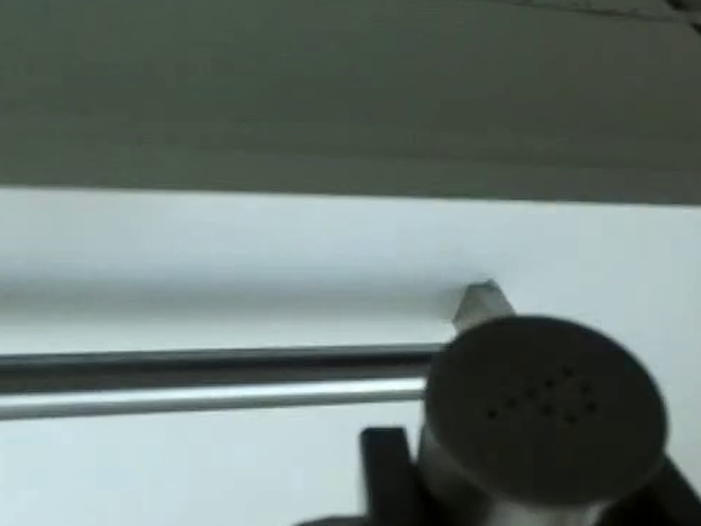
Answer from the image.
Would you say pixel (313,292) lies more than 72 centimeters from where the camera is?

no

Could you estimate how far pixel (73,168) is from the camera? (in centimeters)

25.2 centimeters

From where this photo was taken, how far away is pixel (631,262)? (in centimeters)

33.0 centimeters

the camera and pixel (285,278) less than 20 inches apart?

yes

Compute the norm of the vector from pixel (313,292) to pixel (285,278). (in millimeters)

12 millimeters

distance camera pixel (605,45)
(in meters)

0.488 meters

